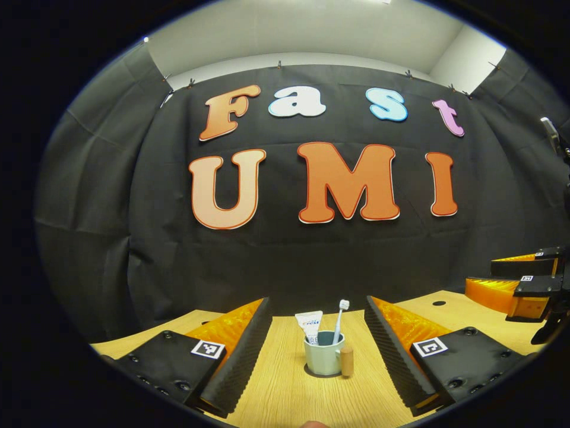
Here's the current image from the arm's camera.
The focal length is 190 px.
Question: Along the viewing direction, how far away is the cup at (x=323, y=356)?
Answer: 0.248 meters

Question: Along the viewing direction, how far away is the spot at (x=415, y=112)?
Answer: 0.637 meters

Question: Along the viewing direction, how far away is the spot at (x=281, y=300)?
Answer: 0.625 meters

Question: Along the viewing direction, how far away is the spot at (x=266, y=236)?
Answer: 0.643 meters

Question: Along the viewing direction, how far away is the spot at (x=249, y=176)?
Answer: 0.665 meters

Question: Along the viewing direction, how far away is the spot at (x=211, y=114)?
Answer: 0.734 meters

